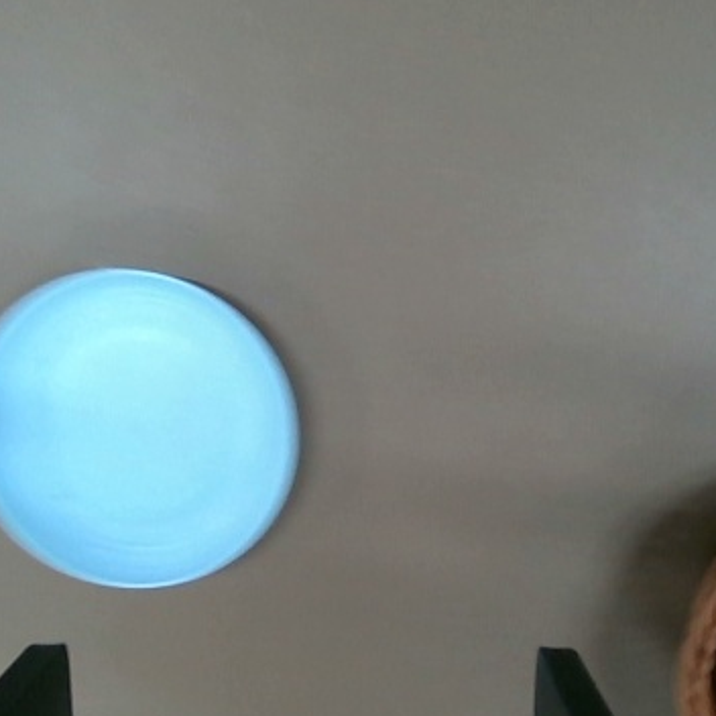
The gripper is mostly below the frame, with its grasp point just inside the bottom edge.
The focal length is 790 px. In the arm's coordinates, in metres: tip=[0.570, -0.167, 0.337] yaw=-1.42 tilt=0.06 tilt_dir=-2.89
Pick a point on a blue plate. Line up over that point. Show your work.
Blue plate: pixel (131, 438)
Spot straight below the gripper: (333, 416)
Gap right in the picture ≈ -0.129 m
Gap up in the picture ≈ -0.011 m
Picture right, in the arm's axes = (cos(yaw), sin(yaw)) = (cos(-1.42), sin(-1.42)) = (0.150, -0.989)
Picture up, in the arm's axes = (-sin(yaw), cos(yaw)) = (0.989, 0.150)
Move = gap right * picture right + gap up * picture up = -0.129 * (0.150, -0.989) + (-0.011) * (0.989, 0.150) = (-0.030, 0.126) m
New position = tip + move = (0.570, -0.167) + (-0.030, 0.126) = (0.540, -0.041) m
Length of the move = sqrt((-0.030)^2 + 0.126^2) = 0.130 m
Lined up already (within 0.02 m)? 0.130 >= 0.02, so no
